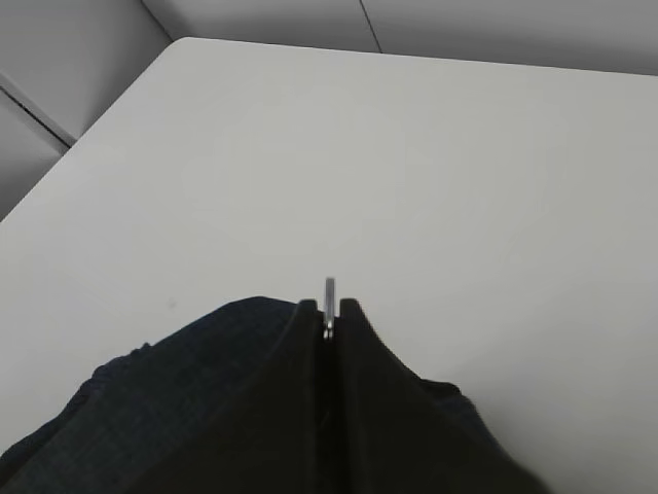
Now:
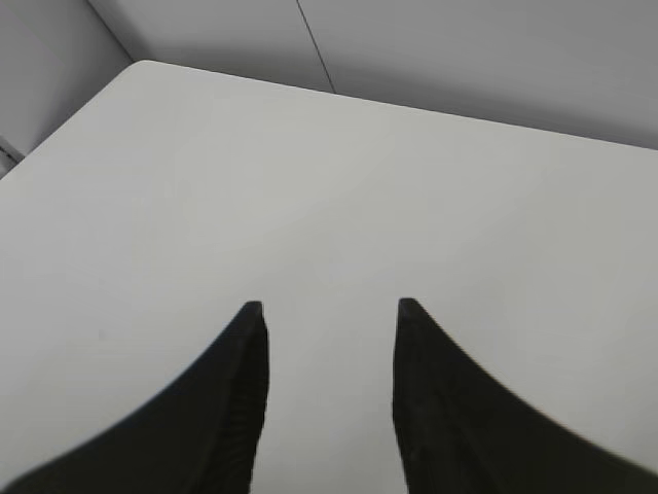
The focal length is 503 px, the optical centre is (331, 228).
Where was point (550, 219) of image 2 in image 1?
[633, 163]
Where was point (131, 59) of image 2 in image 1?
[170, 38]
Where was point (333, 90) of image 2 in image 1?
[379, 49]
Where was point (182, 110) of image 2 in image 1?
[228, 83]
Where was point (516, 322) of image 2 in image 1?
[603, 270]
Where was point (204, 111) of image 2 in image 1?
[250, 82]
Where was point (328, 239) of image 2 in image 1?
[391, 199]
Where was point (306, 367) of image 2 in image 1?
[381, 326]
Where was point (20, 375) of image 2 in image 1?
[96, 346]
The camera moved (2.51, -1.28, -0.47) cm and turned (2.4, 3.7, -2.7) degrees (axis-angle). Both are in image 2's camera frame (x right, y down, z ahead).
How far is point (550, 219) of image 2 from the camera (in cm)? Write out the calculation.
Same point in image 1: (633, 163)
Lens distortion: small
Without the rotation = (633, 163) rotated by (-2.4, -3.7, 2.7) degrees = (591, 199)
Shift in x = 591 - 550 = 41 px
Pixels from centre = 591 - 331 = 260 px
Depth = (focal length * move right - pixels from centre * move ahead) / shift = (503 * 2.51 - 260 * (-0.47)) / 41 = (1262.53 - (-122.2)) / 41 = 1384.73 / 41 = 33.8 cm
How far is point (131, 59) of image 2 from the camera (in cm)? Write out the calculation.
Same point in image 1: (170, 38)
Lens distortion: small
Without the rotation = (170, 38) rotated by (-2.4, -3.7, 2.7) degrees = (145, 50)
Shift in x = 145 - 131 = 14 px
Pixels from centre = 145 - 331 = -186 px
Depth = (focal length * move right - pixels from centre * move ahead) / shift = (503 * 2.51 - (-186) * (-0.47)) / 14 = (1262.53 - 87.42) / 14 = 1175.11 / 14 = 83.9 cm
